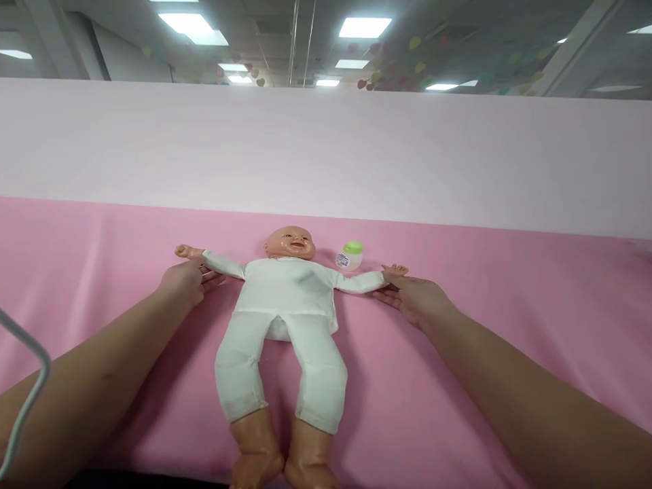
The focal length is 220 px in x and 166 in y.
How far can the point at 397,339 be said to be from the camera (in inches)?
14.61

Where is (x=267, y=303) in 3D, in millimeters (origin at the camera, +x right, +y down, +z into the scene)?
(-90, 121, 321)

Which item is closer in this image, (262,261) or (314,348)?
(314,348)

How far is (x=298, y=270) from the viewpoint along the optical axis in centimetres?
39.4

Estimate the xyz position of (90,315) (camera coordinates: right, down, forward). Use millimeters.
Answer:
(-393, 163, 283)

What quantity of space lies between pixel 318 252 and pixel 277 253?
0.525 feet

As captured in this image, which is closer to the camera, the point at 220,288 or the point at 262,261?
the point at 220,288

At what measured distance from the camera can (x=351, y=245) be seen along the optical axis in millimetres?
494

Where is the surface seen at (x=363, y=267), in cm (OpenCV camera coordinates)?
(9.0, 7.9, 59.7)

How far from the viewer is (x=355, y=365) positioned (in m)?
0.323

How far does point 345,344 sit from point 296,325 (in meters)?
0.107

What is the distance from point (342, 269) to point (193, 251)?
332mm

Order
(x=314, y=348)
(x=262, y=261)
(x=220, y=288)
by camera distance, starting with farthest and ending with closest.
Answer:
(x=262, y=261)
(x=220, y=288)
(x=314, y=348)

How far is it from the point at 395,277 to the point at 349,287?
0.268ft

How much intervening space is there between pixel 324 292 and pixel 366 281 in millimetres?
90

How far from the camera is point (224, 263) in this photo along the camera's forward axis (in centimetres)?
40.2

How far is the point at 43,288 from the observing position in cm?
29.9

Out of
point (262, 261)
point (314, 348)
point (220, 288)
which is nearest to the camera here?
point (314, 348)

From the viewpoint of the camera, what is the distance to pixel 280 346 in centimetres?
31.4

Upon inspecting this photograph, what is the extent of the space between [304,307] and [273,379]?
0.125 meters

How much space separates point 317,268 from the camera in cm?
42.1

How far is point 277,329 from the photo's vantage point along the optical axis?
307 millimetres
